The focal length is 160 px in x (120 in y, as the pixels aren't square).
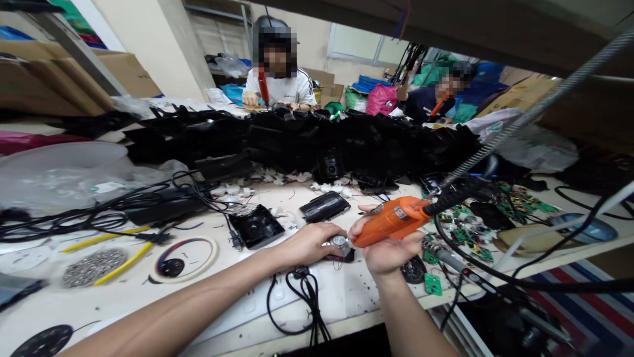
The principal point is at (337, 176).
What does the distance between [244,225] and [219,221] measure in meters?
0.060

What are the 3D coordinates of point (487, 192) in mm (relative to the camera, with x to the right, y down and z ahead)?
(552, 76, 577)

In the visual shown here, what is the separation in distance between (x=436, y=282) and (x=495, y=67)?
326.8 cm

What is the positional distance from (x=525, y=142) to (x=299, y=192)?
3.459 ft

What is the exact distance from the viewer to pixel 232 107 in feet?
2.932

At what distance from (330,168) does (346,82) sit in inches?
110.11

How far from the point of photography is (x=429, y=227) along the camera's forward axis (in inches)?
16.13

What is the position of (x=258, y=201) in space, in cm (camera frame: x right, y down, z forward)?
(-20.9, 8.5, 41.4)

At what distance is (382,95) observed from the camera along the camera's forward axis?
79.52 inches

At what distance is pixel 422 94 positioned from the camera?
1266 millimetres

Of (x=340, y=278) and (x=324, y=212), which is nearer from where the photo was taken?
(x=340, y=278)

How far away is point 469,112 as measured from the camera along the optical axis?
2.627 m

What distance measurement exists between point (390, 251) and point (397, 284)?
0.080 metres

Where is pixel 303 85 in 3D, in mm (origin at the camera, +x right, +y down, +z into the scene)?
(-227, -805, 1045)

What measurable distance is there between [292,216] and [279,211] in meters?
0.039

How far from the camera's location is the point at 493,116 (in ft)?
3.148

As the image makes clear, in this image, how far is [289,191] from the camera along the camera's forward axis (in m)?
0.460

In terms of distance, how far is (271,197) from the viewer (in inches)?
16.96

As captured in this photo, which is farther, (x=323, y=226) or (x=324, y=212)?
(x=324, y=212)

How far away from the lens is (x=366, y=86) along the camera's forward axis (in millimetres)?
2300
